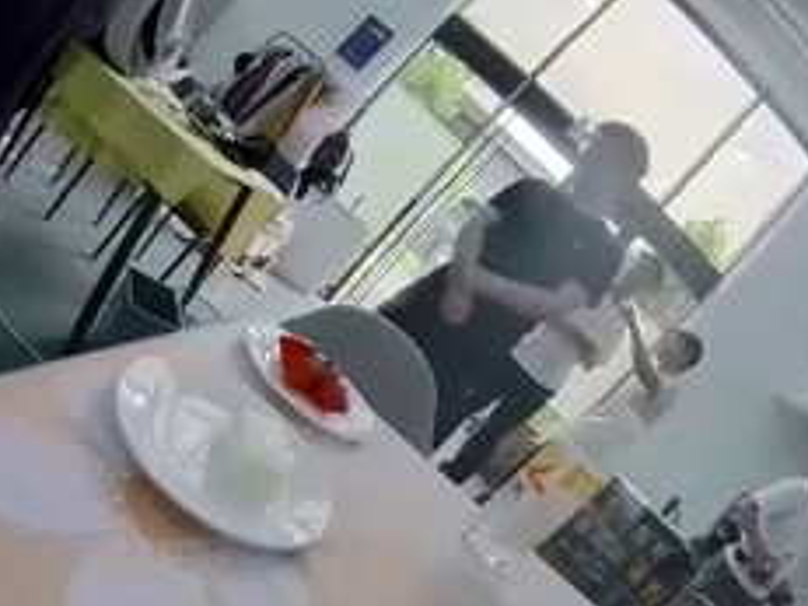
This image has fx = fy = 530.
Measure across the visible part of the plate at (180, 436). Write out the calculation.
Physical span ≈ 15.3 cm
Edges: (123, 372), (317, 539)
Span in the image = √((317 - 123)² + (539 - 372)²) = 256 px
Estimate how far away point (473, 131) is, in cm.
408.1
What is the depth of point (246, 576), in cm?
24.3
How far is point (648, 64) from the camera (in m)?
3.918
